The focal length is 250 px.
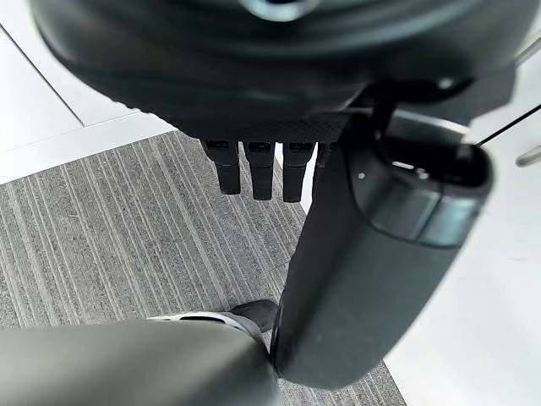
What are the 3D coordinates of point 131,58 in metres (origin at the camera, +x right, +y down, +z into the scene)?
(-0.027, -0.028, 0.044)

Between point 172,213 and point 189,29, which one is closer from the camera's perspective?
point 189,29

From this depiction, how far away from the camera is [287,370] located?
0.217ft

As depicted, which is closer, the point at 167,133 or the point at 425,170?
the point at 425,170

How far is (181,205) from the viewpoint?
0.60 meters

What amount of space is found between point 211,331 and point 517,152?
0.868 ft

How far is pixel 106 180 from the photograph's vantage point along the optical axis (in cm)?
58.4

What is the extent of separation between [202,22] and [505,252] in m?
0.32

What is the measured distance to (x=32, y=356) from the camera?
4.4cm

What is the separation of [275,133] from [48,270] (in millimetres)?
676

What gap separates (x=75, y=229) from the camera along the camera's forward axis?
0.55 meters

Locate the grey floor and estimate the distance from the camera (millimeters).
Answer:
[102, 229], 558 millimeters

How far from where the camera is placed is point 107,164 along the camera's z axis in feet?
1.95

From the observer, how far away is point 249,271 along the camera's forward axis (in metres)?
0.59

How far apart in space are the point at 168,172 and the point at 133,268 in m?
0.24

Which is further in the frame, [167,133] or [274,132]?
[167,133]

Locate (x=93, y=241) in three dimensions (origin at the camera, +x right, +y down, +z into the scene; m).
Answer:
(-0.414, 0.057, 0.549)

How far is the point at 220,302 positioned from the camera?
559mm
